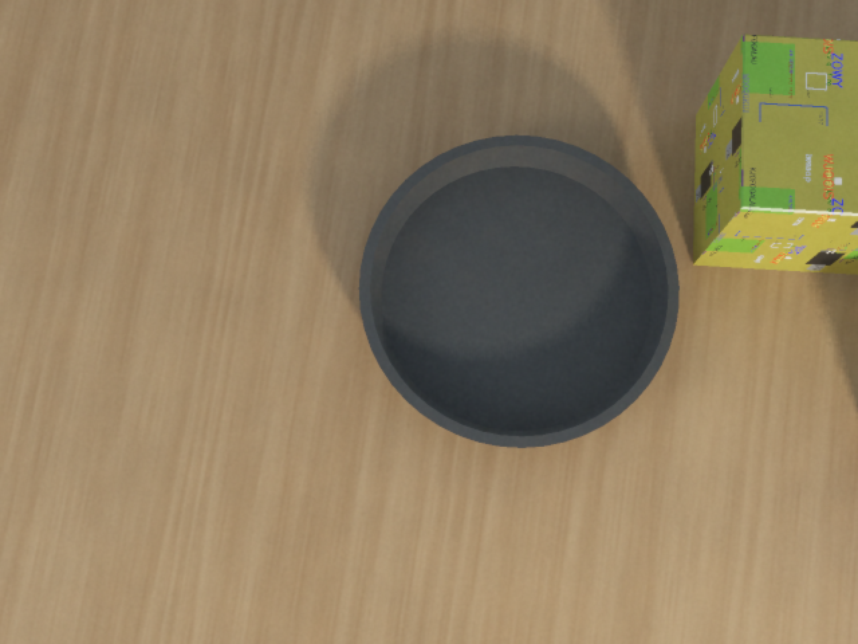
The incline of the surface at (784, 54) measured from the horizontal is 0°.
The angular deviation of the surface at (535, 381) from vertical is 90°.
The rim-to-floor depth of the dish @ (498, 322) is 0.016 m.
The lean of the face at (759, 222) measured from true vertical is 0°.
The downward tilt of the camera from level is 79°.
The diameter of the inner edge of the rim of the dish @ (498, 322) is 0.128 m.
